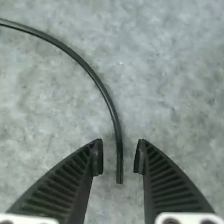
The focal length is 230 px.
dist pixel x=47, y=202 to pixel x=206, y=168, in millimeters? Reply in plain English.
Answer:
They're about 96 mm apart.
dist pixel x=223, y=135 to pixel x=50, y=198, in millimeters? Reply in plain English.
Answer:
They're about 103 mm apart.
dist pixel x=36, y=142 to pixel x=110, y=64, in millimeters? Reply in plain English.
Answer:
They're about 57 mm apart.
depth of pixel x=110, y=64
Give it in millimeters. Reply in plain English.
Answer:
I'd say 123 mm.
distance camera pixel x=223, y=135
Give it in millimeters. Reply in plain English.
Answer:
Looks like 135 mm.
